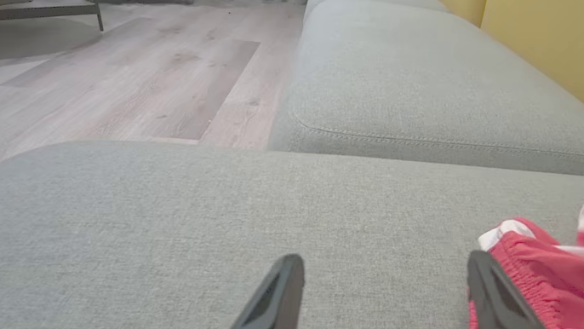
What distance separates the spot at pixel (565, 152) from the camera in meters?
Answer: 0.53
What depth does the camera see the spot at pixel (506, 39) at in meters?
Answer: 1.21
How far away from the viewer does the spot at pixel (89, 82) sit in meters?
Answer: 1.68
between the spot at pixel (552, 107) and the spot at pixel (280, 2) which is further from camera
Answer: spot at pixel (280, 2)
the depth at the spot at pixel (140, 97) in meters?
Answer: 1.58
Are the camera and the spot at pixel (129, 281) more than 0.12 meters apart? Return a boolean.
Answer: True
